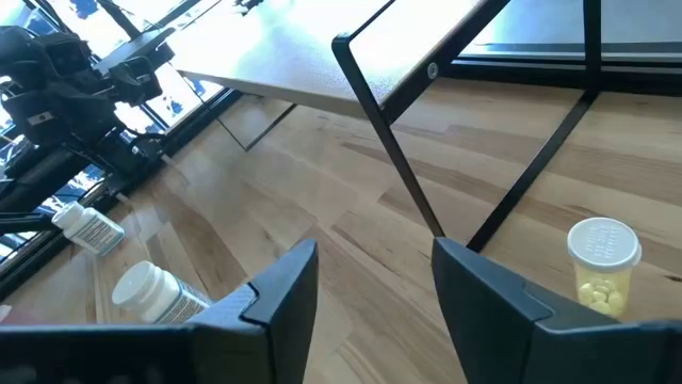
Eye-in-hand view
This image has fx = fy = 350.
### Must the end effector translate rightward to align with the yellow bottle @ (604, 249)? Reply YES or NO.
YES

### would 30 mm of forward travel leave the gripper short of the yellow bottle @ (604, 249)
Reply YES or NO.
YES

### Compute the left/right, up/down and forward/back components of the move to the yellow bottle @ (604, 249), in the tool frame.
108 mm right, then 24 mm down, then 43 mm forward

